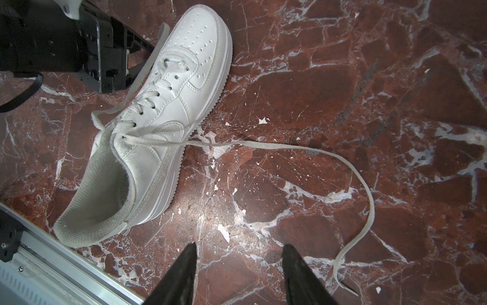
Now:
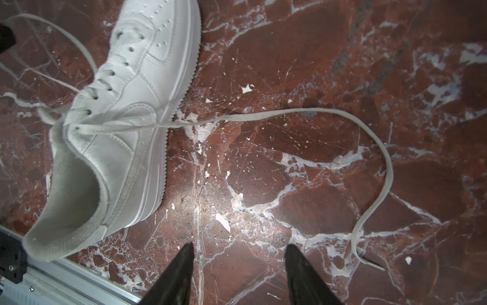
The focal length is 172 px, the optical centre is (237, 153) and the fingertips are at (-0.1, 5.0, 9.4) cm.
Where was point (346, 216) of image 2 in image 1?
[332, 244]
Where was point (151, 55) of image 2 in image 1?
[191, 84]
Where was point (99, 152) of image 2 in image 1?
[136, 159]
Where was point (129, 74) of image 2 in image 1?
[171, 96]
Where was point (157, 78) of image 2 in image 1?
[191, 102]
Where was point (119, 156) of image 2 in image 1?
[150, 164]
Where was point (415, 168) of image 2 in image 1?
[392, 213]
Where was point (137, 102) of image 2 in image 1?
[172, 120]
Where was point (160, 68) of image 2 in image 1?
[196, 94]
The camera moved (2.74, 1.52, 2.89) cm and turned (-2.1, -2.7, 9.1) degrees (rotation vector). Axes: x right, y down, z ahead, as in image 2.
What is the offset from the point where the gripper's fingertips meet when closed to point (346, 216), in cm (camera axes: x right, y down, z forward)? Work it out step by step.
In image 1: (332, 244)
Lens distortion: small
Without the rotation = (332, 244) rotated by (2.1, 2.7, -9.1) degrees = (354, 222)
Disparity in x = 354 - 346 = 8 px, too small to triangulate
Depth by eye ~ 18.9 cm
Right of the camera ~ 12.0 cm
Down from the camera ~ 6.5 cm
Offset = (right, down, depth) - fingertips = (12.0, 6.5, 18.9) - (-0.1, 5.0, 9.4) = (12.1, 1.5, 9.5) cm
Between the fingers? no
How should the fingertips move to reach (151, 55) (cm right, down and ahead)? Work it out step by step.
In image 1: (191, 84)
Lens distortion: small
Without the rotation = (191, 84) rotated by (2.1, 2.7, -9.1) degrees = (188, 85)
Disparity in x = 188 - 151 = 37 px
Pixels from centre = 188 - 237 = -49 px
Depth = (focal length * move right - pixels from centre * move ahead) / disparity = (172 * 2.74 - (-49) * 2.89) / 37 = (471.28 - (-141.61)) / 37 = 612.89 / 37 = 16.6 cm
Right of the camera ~ -8.3 cm
Down from the camera ~ -8.9 cm
Offset = (right, down, depth) - fingertips = (-8.3, -8.9, 16.6) - (-0.1, 5.0, 9.4) = (-8.2, -13.9, 7.2) cm
Between the fingers? no
